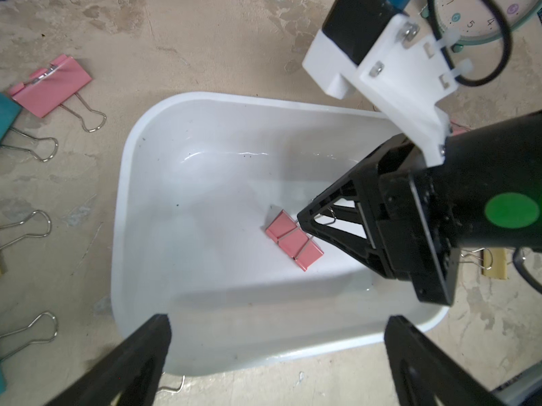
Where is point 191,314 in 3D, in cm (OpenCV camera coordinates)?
(-6.0, 7.9, 17.8)

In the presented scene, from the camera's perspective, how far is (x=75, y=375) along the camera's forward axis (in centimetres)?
16.4

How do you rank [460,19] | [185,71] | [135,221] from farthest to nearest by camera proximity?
1. [460,19]
2. [185,71]
3. [135,221]

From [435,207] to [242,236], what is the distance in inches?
5.61

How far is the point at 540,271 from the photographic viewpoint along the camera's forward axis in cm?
28.6

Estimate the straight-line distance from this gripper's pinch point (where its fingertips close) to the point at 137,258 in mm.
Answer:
97

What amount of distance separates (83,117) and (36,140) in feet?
0.115

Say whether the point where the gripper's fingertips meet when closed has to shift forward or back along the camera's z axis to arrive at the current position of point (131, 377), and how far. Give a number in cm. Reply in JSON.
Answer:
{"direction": "back", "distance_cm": 2.1}

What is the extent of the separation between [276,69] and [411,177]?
198mm

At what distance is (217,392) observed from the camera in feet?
0.594

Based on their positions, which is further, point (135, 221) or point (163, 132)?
point (163, 132)

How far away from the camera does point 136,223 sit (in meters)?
0.140

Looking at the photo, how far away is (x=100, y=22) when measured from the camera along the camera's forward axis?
0.206 m

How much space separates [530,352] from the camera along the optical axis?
261mm

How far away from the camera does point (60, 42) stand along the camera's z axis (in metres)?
0.196

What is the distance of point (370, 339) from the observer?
15.2cm

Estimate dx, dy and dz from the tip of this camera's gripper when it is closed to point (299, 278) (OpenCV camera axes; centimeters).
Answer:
(2.1, 1.6, 11.0)

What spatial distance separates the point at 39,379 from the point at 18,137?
0.161m

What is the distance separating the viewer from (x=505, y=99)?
0.332m

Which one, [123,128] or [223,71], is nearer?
[123,128]

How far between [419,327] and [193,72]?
27.5 cm

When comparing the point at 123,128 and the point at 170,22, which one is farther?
the point at 170,22

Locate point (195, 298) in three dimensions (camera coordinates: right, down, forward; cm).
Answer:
(-5.8, 7.0, 18.3)

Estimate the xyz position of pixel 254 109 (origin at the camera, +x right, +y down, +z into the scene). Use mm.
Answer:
(-12, -64, 164)

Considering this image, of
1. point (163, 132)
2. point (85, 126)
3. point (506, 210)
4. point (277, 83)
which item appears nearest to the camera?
point (506, 210)

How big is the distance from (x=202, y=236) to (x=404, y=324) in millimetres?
153

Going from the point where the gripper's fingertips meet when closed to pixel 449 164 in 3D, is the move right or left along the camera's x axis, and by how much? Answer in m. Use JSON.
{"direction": "right", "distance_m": 0.078}
